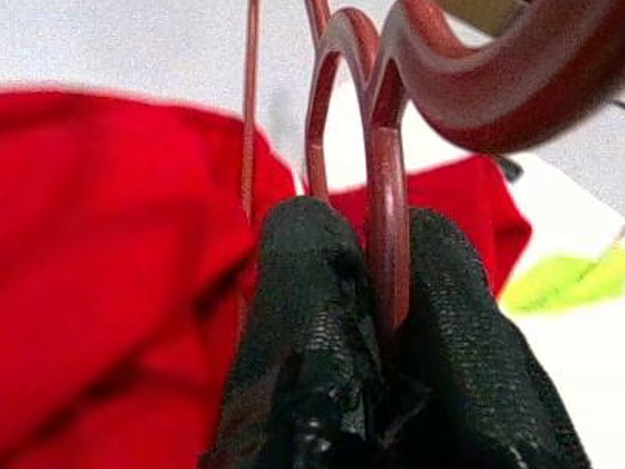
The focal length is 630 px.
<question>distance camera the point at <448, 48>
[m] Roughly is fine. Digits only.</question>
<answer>0.06</answer>
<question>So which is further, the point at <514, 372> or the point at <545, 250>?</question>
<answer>point at <545, 250></answer>
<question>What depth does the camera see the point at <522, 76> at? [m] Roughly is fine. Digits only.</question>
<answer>0.06</answer>
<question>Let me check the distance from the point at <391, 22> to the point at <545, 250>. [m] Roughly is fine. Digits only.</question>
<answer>0.30</answer>
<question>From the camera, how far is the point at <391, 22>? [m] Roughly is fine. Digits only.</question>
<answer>0.07</answer>
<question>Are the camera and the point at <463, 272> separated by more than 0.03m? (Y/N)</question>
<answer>Y</answer>
